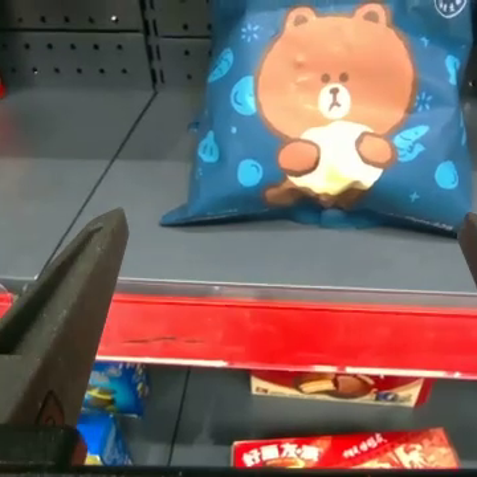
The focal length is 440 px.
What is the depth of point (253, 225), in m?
0.28
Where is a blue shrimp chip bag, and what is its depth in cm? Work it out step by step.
Location: (334, 143)
Endpoints: (200, 115), (461, 115)
Size in the image = 461 - 200 = 261 px
Physical size ~ 14.7 cm
Depth = focal length * physical size / size in the image = 440 * 14.7 / 261 = 24.8 cm
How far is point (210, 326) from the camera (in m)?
0.24
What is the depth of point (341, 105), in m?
0.23
